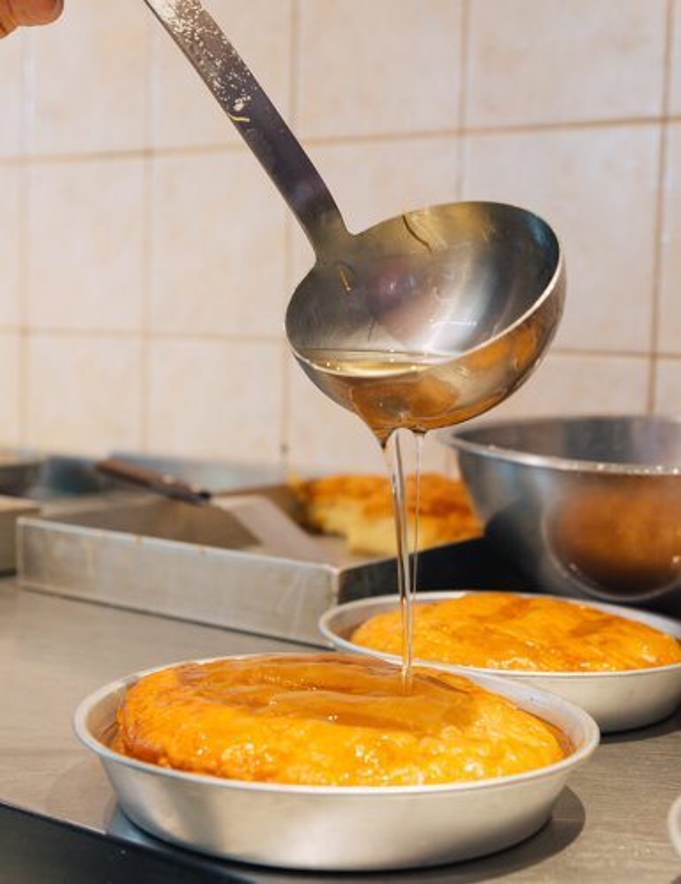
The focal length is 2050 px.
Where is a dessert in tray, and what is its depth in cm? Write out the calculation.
Location: (329, 722)
Endpoints: (121, 711), (566, 739)
Size in the image = sqrt((566 - 121)^2 + (739 - 711)^2) = 446 px
Real size: about 18.5 cm
Depth = focal length * real size / size in the image = 2050 * 18.5 / 446 = 85.0 cm
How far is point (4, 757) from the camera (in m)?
0.934
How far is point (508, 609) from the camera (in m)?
1.076
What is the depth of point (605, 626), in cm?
105.1
